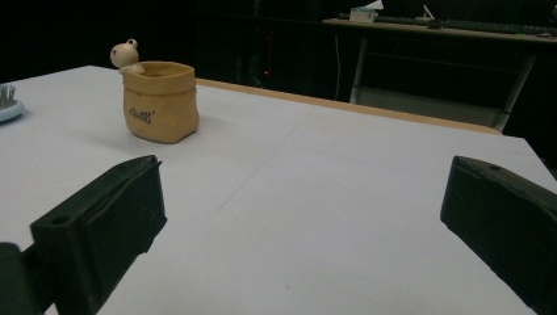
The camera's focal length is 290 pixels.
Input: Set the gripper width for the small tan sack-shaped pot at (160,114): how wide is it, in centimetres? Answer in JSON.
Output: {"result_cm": 7.7}
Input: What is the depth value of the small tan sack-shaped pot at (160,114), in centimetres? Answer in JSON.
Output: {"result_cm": 30.6}
